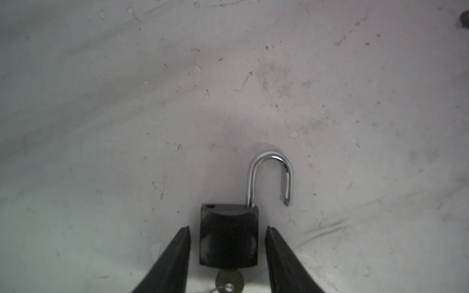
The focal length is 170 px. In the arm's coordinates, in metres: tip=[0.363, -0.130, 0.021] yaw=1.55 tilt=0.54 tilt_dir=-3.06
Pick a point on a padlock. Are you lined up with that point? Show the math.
Padlock: at (228, 222)
Where the gripper would land: (229, 239)
Offset right in the picture ≈ 0.000 m
Offset up in the picture ≈ 0.012 m
Picture right, in the arm's axes = (cos(yaw), sin(yaw)) = (cos(1.55), sin(1.55)) = (0.021, 1.000)
Picture up, in the arm's axes = (-sin(yaw), cos(yaw)) = (-1.000, 0.021)
Move = offset right × picture right + offset up × picture up = 0.000 × (0.021, 1.000) + 0.012 × (-1.000, 0.021) = (-0.012, 0.000) m
Target = tip + move = (0.363, -0.130) + (-0.012, 0.000) = (0.351, -0.130) m
Distance to move = √((-0.012)² + 0.000²) = 0.012 m
Lined up (within 0.02 m)? 0.012 < 0.02, so yes
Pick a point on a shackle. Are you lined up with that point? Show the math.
Shackle: at (267, 155)
Where the gripper would land: (229, 239)
Offset right in the picture ≈ 0.023 m
Offset up in the picture ≈ 0.045 m
Picture right, in the arm's axes = (cos(yaw), sin(yaw)) = (cos(1.55), sin(1.55)) = (0.021, 1.000)
Picture up, in the arm's axes = (-sin(yaw), cos(yaw)) = (-1.000, 0.021)
Move = offset right × picture right + offset up × picture up = 0.023 × (0.021, 1.000) + 0.045 × (-1.000, 0.021) = (-0.045, 0.024) m
Target = tip + move = (0.363, -0.130) + (-0.045, 0.024) = (0.318, -0.106) m
Distance to move = √((-0.045)² + 0.024²) = 0.051 m
Lined up (within 0.02 m)? 0.051 ≥ 0.02, so no
